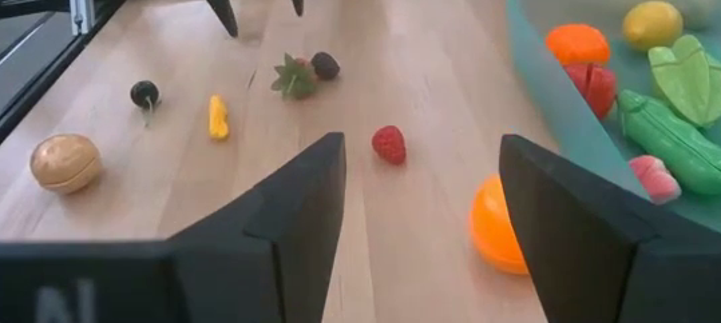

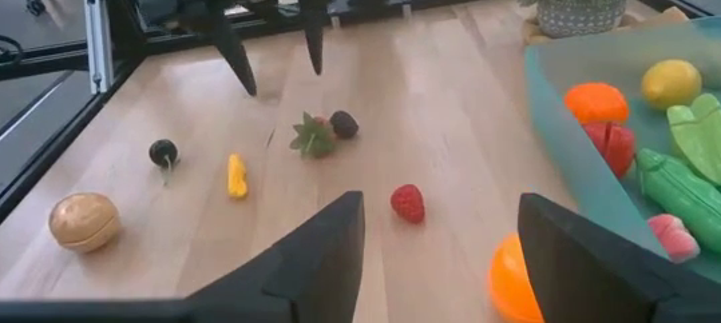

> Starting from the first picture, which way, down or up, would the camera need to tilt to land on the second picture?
Up.
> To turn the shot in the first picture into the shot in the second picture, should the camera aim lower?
No.
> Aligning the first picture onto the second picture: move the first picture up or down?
Down.
